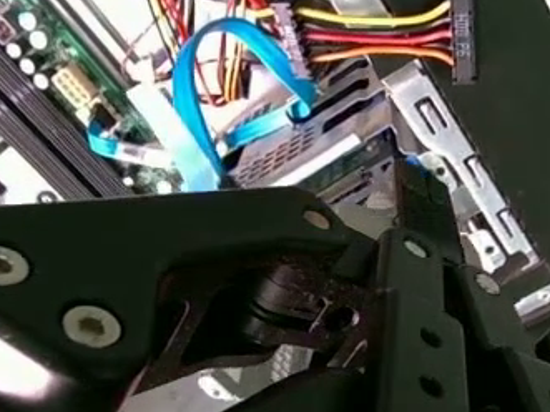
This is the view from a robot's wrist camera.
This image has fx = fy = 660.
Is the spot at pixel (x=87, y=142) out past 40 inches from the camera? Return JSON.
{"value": false}
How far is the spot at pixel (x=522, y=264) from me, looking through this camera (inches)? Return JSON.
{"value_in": 8.6}
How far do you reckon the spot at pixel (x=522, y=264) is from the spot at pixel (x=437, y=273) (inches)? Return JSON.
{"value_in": 4.6}
